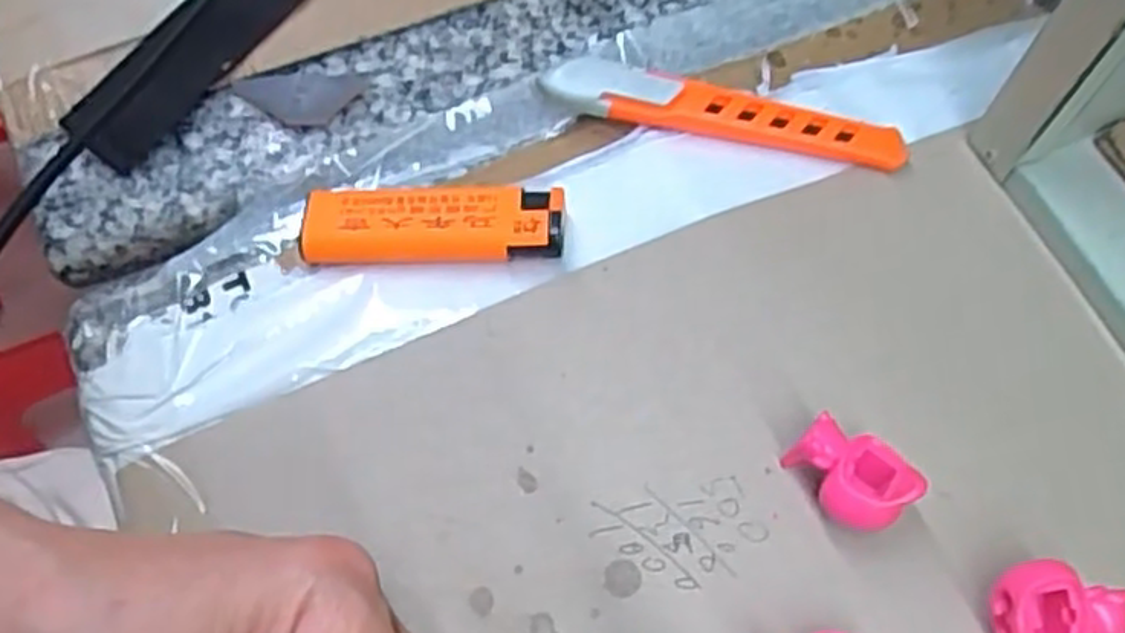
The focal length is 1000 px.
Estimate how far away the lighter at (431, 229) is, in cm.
30.6
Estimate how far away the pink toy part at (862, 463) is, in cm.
27.4
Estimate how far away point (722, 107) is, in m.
0.320
